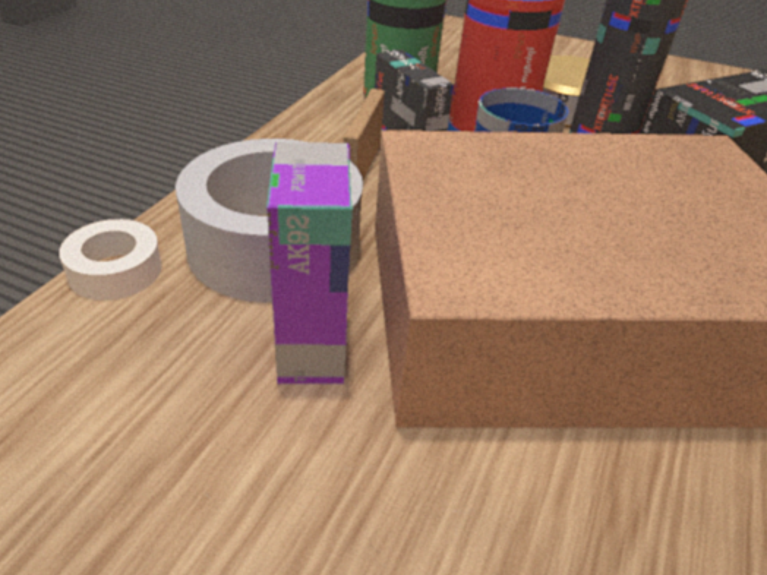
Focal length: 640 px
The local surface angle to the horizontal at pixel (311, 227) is 90°.
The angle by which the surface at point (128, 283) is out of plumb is 0°.
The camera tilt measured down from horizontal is 39°.
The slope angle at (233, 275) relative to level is 90°.
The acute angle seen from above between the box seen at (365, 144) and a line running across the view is 78°.
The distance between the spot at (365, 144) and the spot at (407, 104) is 6.5 cm.
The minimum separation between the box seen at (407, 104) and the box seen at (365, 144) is 1.5 cm.
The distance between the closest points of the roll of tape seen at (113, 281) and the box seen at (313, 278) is 8.3 cm.
